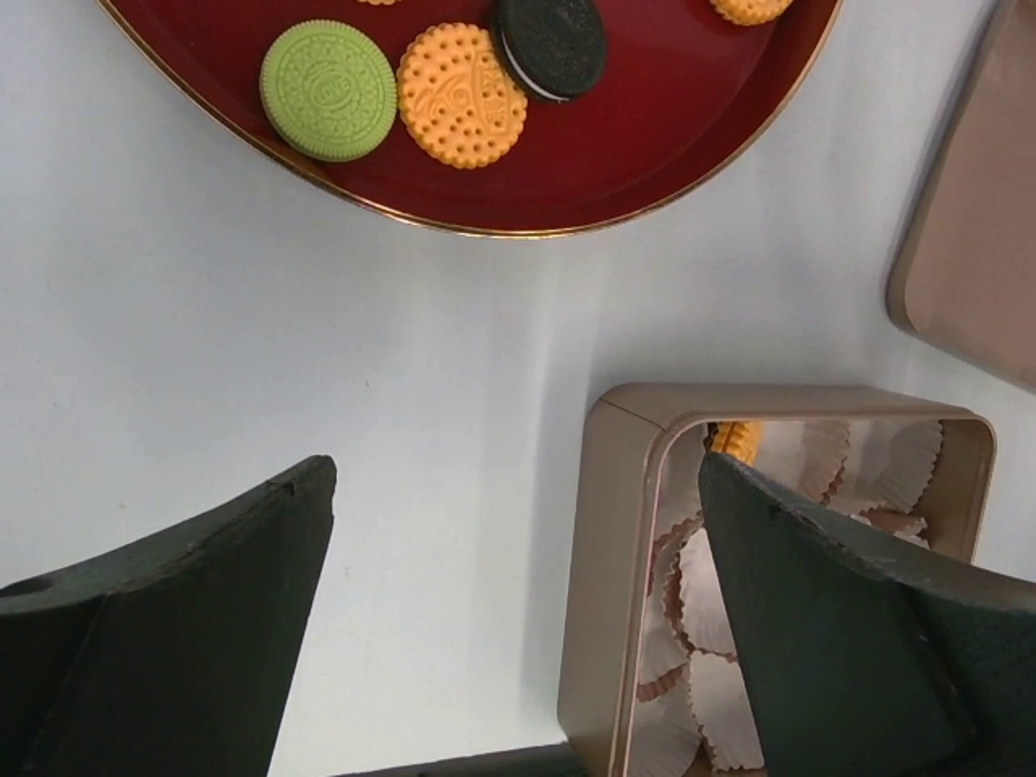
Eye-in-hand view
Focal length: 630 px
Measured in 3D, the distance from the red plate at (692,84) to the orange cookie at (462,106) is 10.2 centimetres.
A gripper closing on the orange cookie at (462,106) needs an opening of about 4.0 centimetres.
